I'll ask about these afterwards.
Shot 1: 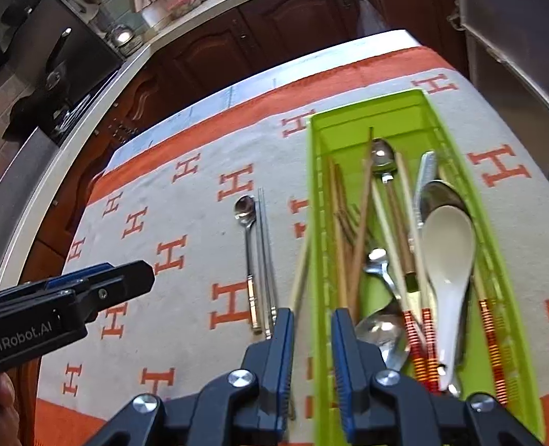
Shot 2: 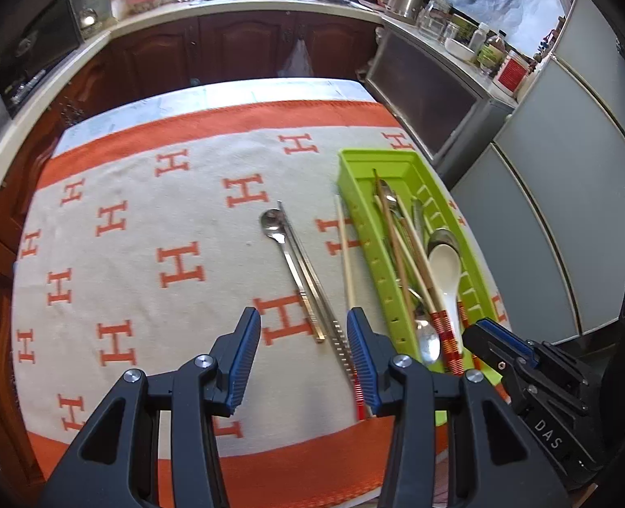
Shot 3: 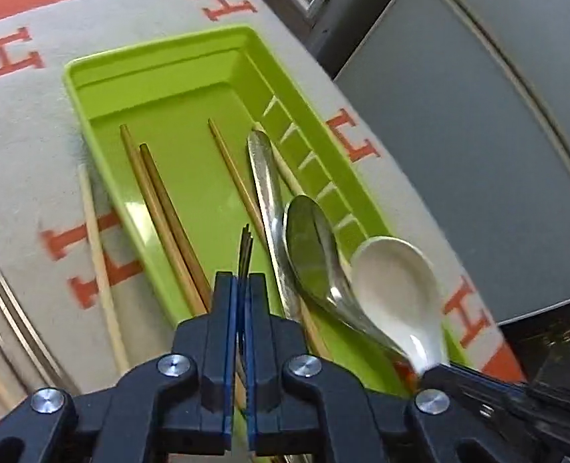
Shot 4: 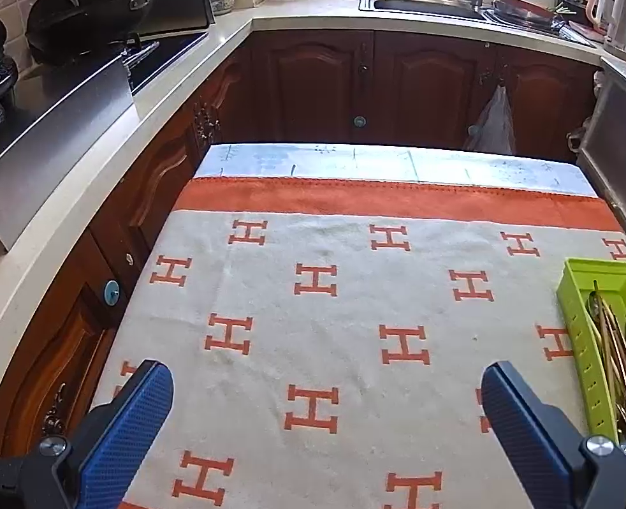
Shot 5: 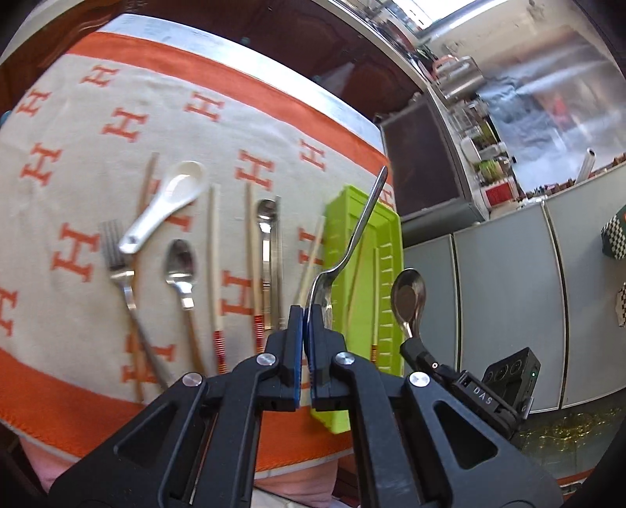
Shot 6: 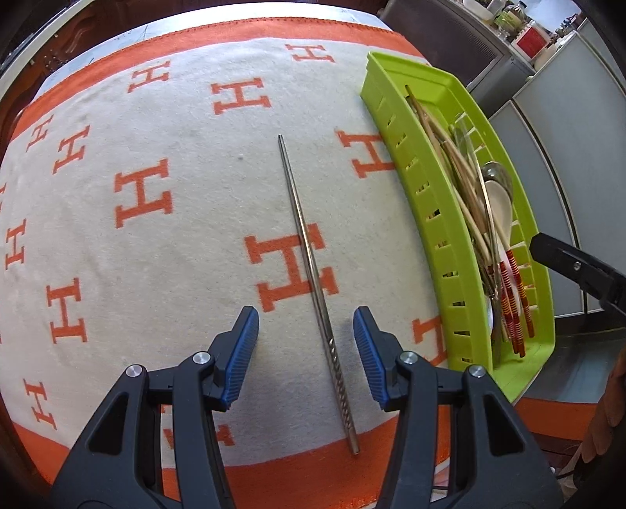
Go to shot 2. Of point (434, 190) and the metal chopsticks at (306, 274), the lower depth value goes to the metal chopsticks at (306, 274).
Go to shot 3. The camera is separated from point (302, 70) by 12 in.
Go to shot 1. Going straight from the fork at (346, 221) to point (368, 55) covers 13 in.
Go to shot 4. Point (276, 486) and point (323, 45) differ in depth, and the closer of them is point (276, 486).
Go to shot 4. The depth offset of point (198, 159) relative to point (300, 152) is 6 in.
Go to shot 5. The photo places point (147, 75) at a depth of 8 in.
